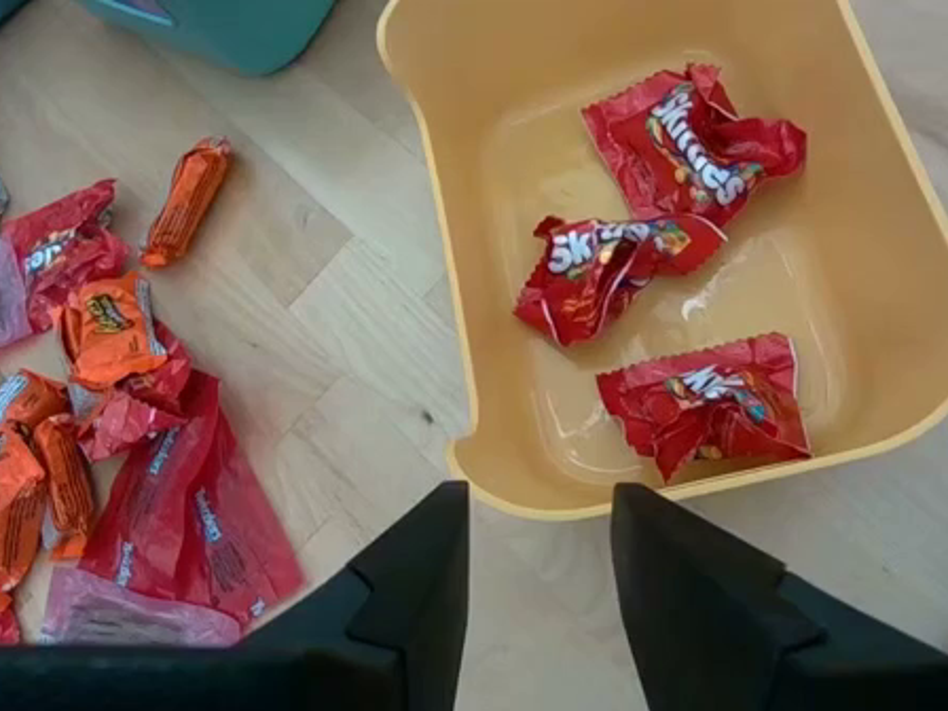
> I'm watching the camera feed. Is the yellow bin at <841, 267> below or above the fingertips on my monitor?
Above.
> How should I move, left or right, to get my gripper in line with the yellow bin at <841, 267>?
Right.
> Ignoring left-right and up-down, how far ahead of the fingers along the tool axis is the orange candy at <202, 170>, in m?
Approximately 0.260 m.
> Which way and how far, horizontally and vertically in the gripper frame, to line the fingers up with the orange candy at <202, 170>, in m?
Left: 0.151 m, up: 0.038 m.
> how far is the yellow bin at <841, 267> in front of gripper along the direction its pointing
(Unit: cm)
Approximately 13.9 cm.
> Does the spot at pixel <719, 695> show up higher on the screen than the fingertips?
No.
